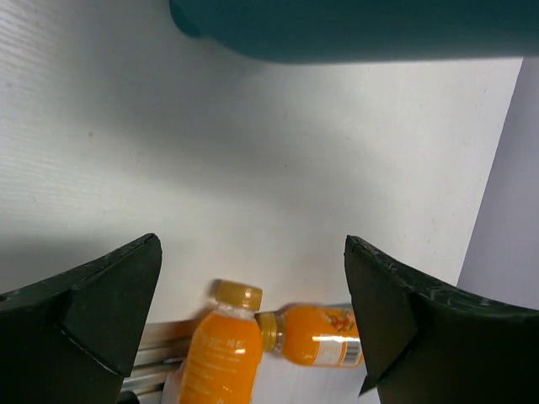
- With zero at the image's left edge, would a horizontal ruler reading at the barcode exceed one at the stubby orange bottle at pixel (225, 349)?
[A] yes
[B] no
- [A]
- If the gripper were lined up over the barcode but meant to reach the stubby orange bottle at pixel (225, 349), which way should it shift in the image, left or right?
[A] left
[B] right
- [A]
